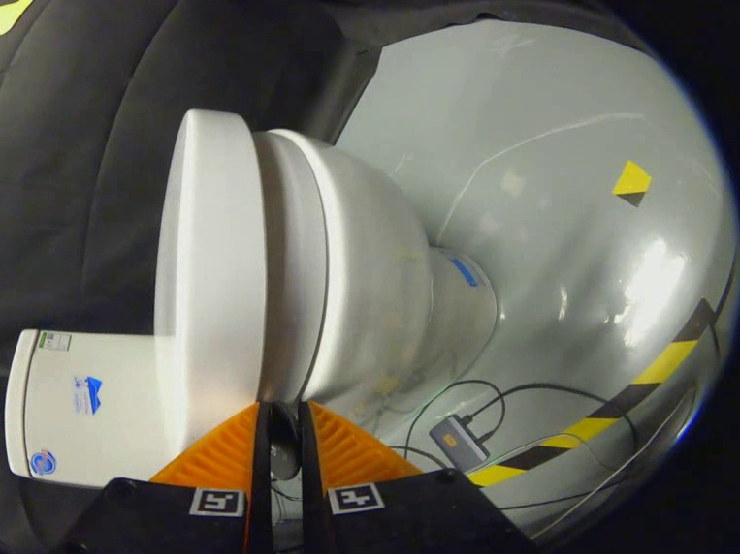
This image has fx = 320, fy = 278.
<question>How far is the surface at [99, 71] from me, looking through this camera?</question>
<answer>0.357 meters</answer>
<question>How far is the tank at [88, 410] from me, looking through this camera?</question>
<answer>0.296 meters</answer>
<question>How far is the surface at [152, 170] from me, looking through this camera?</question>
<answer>0.610 meters</answer>
